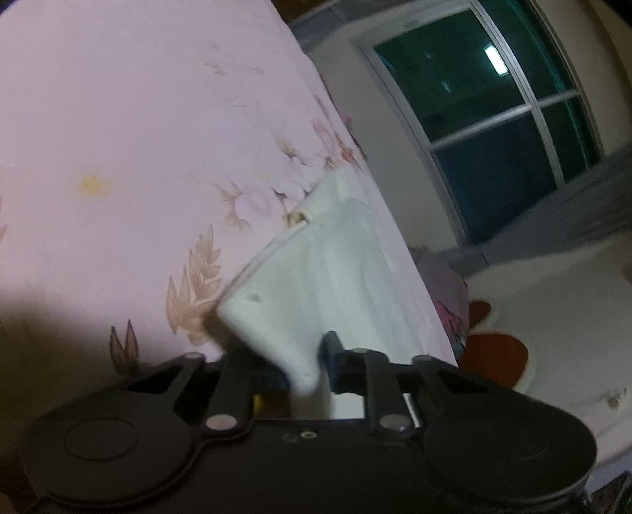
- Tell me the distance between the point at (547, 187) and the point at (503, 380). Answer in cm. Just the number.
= 136.3
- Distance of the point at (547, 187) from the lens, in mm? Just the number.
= 1503
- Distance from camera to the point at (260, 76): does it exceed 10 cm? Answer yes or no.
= Yes
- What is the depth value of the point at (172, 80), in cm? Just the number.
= 12.3
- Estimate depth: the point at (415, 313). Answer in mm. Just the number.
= 398
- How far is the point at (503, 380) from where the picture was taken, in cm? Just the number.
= 119.4
